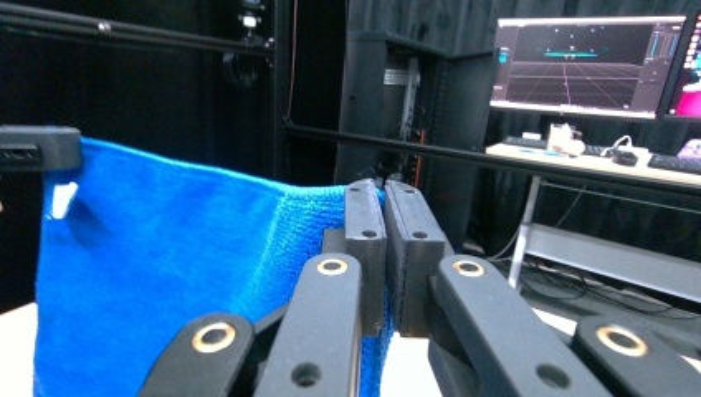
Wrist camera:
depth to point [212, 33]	1.307 m
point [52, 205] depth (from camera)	0.224 m
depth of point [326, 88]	1.625 m
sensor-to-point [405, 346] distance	0.436 m
